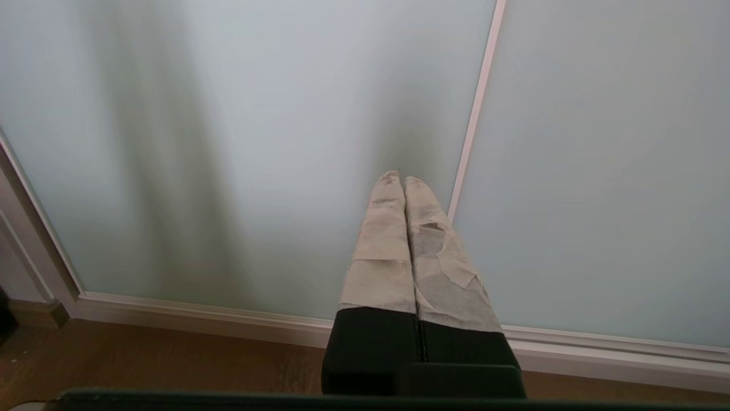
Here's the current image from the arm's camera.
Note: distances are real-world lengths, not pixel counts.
1. How far is the point at (551, 310) from the point at (482, 30)? Tell me briefly.
Approximately 60.3 centimetres.
2. Give me the range from the camera to the point at (551, 310). Answer in a sentence.
It's 80.0 centimetres away.
3. Depth reading at the point at (479, 180)? Tell me briefly.
Roughly 63.4 centimetres.
4. The point at (678, 343) is how far from the camera? Tell me briefly.
Close to 84.2 centimetres.
